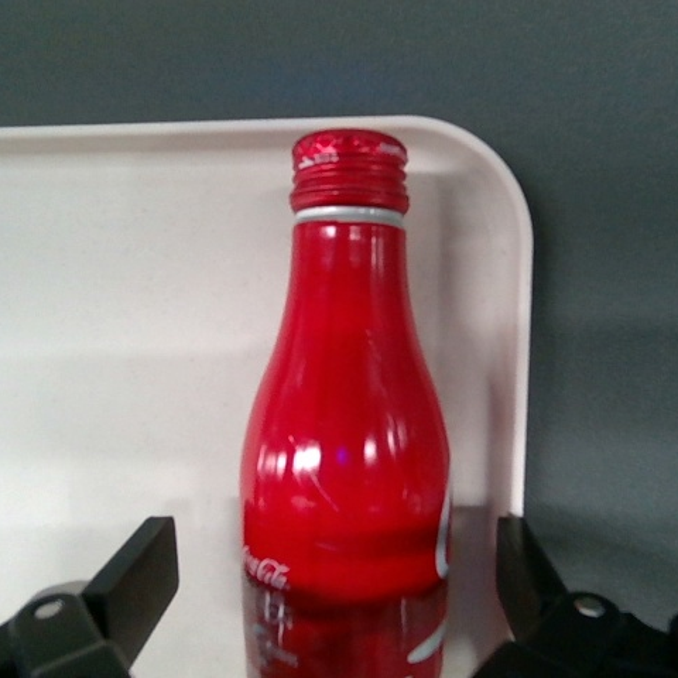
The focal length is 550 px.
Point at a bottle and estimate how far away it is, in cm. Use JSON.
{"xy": [348, 424], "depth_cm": 12.2}
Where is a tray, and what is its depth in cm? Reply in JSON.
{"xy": [76, 312], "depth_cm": 17.0}
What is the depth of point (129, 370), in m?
0.17
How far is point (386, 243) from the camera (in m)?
0.13
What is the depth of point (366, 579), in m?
0.12
